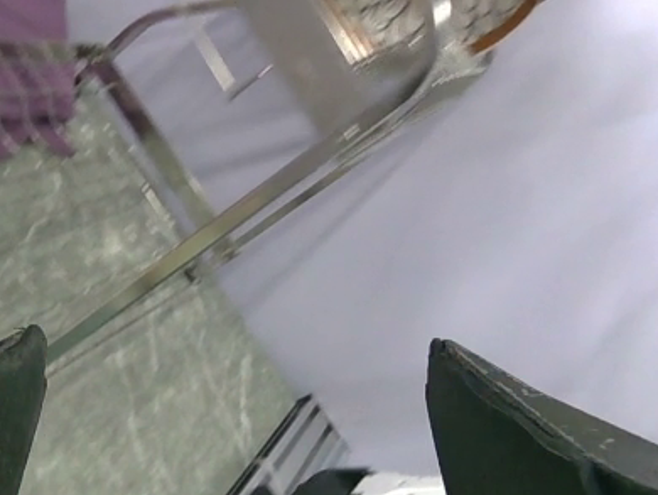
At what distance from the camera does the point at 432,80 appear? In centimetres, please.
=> Roughly 27.1 centimetres from the viewpoint.
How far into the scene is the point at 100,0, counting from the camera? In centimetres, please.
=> Around 80.2 centimetres.
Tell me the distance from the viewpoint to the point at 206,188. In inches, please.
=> 32.0 inches.
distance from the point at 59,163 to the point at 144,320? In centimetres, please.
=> Just about 18.9 centimetres.
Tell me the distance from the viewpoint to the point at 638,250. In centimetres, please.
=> Its depth is about 70.7 centimetres.
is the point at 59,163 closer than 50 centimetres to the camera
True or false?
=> False.
